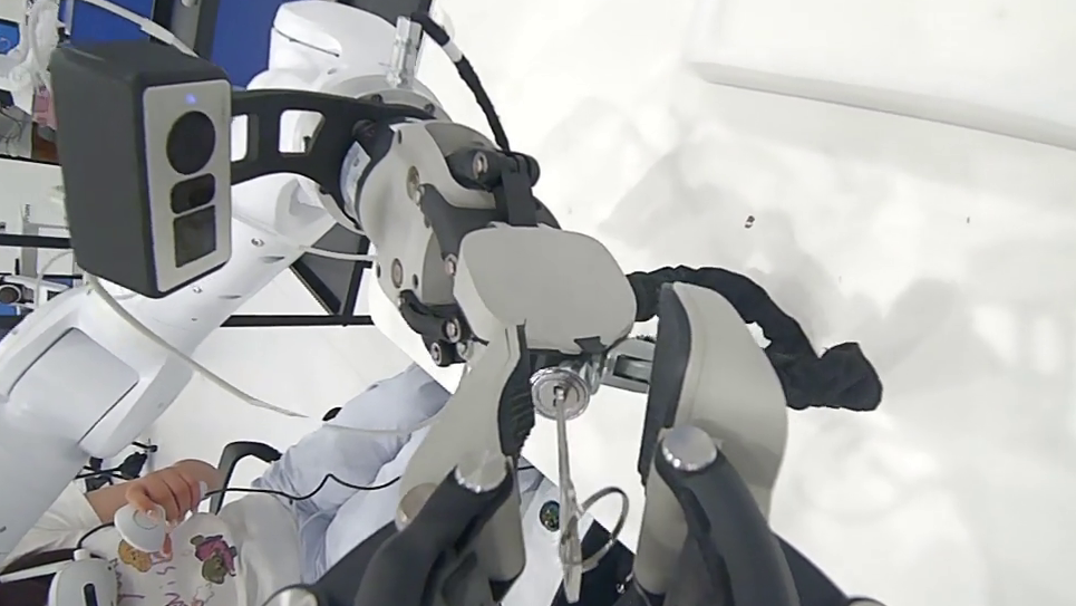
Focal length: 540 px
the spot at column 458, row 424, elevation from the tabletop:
31.6 centimeters
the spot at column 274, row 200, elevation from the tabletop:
25.3 centimeters
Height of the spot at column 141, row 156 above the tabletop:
34.3 centimeters
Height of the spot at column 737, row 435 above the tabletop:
28.6 centimeters
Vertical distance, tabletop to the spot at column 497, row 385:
30.6 centimeters
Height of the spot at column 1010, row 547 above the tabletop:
0.0 centimeters
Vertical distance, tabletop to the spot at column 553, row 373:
26.5 centimeters
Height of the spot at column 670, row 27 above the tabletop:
0.0 centimeters
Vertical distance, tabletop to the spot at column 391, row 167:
26.1 centimeters
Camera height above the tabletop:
37.9 centimeters
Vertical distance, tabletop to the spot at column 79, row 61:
35.7 centimeters
